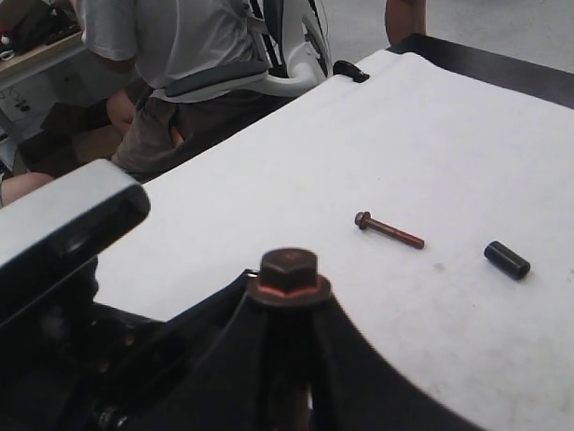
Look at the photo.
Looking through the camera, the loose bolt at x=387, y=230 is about 459 mm away.
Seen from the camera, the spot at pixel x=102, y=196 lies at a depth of 162 mm.
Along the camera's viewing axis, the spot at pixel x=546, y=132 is 502 mm out.
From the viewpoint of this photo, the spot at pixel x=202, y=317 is 200 mm away.
